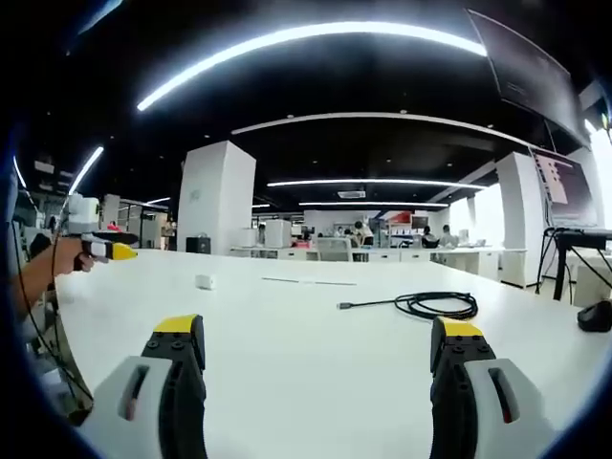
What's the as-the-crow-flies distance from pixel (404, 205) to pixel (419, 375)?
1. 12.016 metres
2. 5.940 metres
2. 5.940 metres
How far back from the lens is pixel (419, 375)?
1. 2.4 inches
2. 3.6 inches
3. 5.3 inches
3. 5.3 inches
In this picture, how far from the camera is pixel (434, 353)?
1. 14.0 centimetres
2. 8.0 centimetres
2. 8.0 centimetres
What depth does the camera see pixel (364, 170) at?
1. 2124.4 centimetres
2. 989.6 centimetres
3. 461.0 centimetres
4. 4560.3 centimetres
3. 461.0 centimetres
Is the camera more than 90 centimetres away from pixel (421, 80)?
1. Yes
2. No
1. Yes
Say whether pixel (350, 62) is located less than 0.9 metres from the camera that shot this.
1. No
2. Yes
1. No
